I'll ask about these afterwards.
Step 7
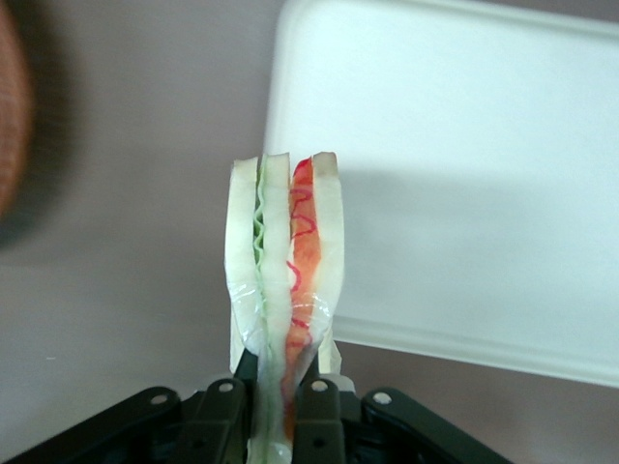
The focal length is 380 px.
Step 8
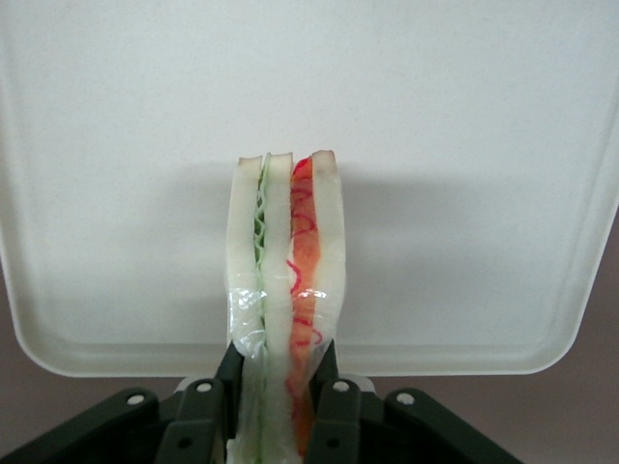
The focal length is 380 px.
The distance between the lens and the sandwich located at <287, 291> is 13 centimeters.
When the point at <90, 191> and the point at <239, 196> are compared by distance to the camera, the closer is the point at <239, 196>.
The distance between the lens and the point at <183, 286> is 24 centimeters.
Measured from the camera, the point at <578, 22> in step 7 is 25 centimeters away.
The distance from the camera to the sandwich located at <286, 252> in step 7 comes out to 12 centimeters.
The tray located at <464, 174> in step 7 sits 28 centimeters from the camera.
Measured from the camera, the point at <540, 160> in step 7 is 28 centimeters away.
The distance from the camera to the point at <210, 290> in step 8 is 25 centimeters.
